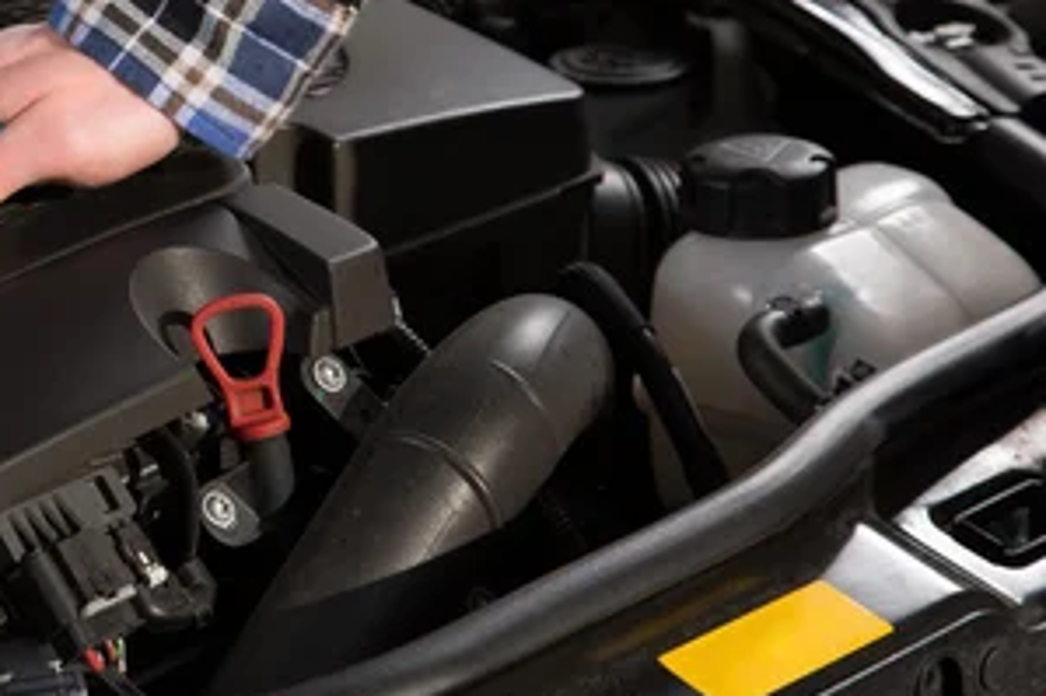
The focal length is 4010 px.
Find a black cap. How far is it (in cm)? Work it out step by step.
Location: (760, 187)
Edges: (683, 190), (834, 187)
Size in pixels = sqrt((834 - 683)^2 + (190 - 187)^2) = 151 px
Physical size ≈ 6.9 cm
Depth = focal length * physical size / size in pixels = 4010 * 6.9 / 151 = 183.2 cm
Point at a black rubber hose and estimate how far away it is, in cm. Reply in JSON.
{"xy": [425, 491], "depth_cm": 164.5}
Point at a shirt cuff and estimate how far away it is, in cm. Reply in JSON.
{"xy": [194, 15], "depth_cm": 177.7}
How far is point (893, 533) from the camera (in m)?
1.606
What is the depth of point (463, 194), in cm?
183.7
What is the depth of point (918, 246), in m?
1.859
